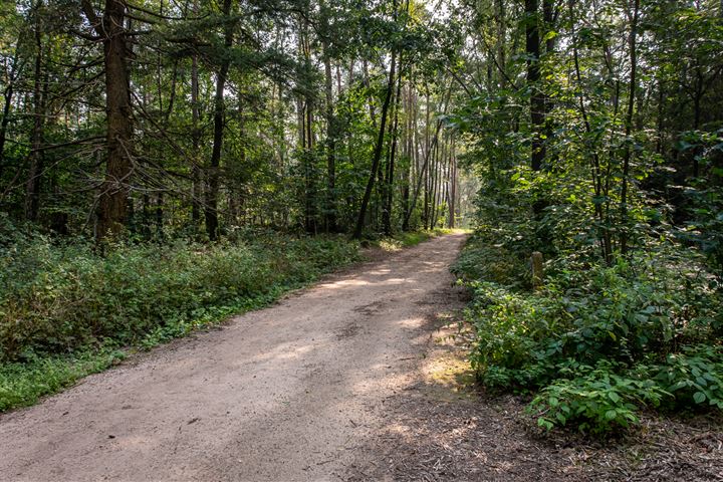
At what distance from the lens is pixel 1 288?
17.3 feet

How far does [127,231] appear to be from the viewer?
877 cm

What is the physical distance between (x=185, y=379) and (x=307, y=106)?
29.7ft

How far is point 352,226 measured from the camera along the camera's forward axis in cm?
2064

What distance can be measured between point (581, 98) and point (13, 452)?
23.9ft

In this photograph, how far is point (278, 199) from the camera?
12328 mm

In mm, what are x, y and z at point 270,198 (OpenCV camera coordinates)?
(-2766, -1299, 11383)

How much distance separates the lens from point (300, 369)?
4.81 meters

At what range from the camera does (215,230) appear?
13.8 meters

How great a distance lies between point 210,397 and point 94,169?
32.5ft

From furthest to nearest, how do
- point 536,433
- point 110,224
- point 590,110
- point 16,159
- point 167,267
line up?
point 16,159, point 110,224, point 167,267, point 590,110, point 536,433

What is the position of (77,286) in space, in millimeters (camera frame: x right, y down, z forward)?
(-4426, 713, 5836)

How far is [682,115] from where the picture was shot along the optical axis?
1808cm

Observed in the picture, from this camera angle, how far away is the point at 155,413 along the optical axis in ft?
12.5

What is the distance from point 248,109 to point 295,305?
8.66m

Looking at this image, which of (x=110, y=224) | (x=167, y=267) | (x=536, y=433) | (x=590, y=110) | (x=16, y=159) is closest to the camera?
(x=536, y=433)

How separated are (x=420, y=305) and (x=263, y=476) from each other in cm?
534

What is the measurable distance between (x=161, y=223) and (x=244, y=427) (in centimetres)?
1281

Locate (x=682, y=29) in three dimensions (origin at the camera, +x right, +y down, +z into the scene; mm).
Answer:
(3763, -2479, 4387)

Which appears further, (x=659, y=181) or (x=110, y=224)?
(x=659, y=181)

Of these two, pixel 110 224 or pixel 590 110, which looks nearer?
pixel 590 110

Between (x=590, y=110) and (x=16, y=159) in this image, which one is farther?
(x=16, y=159)

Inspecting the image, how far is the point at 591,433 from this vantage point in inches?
114
